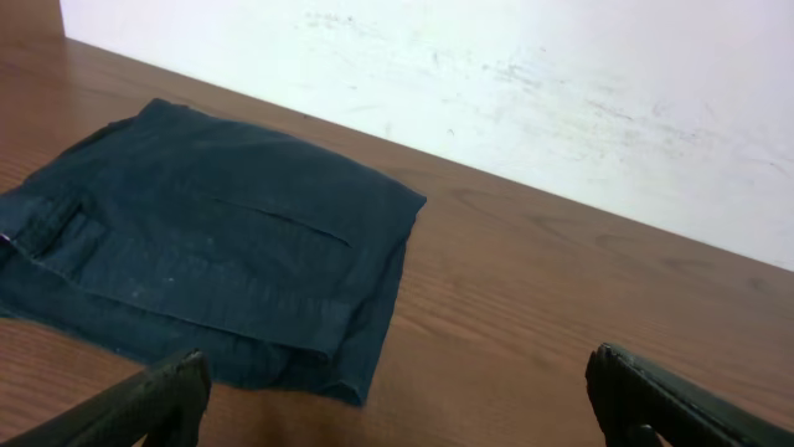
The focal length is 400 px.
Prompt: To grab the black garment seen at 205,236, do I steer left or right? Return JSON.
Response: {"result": "left"}

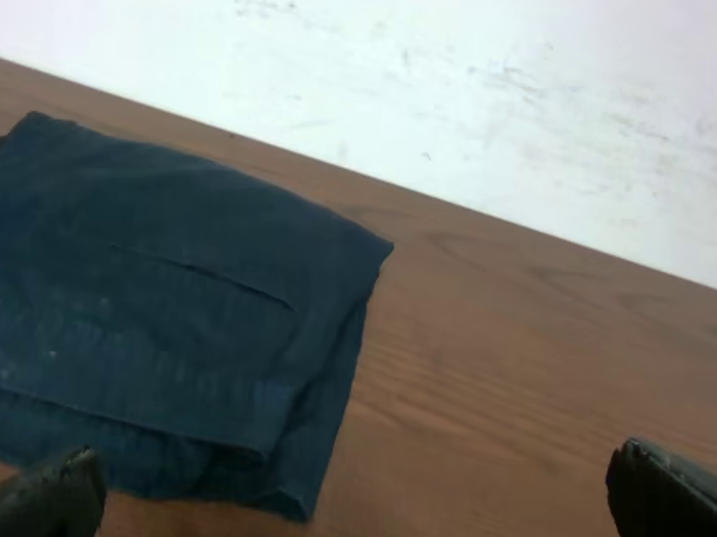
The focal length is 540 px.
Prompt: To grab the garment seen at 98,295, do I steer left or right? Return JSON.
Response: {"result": "left"}

